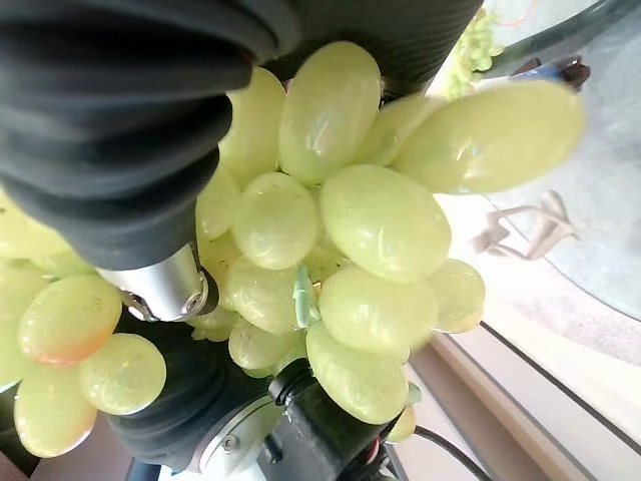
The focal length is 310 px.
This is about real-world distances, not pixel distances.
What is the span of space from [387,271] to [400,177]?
2.4 cm

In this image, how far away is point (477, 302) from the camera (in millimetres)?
115

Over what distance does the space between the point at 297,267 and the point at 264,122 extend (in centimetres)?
4.3

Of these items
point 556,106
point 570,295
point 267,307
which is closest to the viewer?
point 556,106

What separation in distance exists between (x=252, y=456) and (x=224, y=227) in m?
0.090

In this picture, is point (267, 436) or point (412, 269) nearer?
point (412, 269)

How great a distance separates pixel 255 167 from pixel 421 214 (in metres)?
0.050

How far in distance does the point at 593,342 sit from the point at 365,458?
1.438 meters

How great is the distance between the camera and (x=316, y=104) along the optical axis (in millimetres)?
78

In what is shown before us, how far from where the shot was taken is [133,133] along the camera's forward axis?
45 mm

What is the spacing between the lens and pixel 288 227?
8.4cm

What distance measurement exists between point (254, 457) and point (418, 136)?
12.5 centimetres

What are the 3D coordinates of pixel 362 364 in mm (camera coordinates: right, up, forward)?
(17, -33, 96)

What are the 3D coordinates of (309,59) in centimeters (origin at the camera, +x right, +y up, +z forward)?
(0.1, 4.7, 7.5)

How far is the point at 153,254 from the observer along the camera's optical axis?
0.211ft

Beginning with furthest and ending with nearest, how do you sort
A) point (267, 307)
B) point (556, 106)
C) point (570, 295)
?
point (570, 295)
point (267, 307)
point (556, 106)

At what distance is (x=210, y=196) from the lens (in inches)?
3.53

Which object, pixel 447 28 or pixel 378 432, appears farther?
pixel 378 432

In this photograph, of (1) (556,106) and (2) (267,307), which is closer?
(1) (556,106)

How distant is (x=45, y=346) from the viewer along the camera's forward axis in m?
0.087

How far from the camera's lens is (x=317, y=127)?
3.13 inches

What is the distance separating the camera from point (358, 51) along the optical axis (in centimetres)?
7.2

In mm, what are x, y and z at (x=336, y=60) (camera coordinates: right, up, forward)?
(7, 45, 73)
